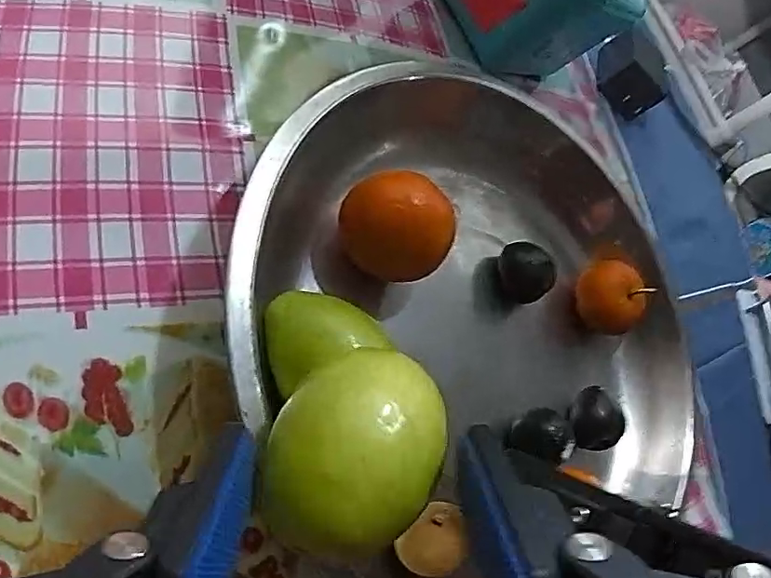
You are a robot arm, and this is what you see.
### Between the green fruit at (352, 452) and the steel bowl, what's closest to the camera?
green fruit

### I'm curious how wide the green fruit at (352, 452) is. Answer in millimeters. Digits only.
36

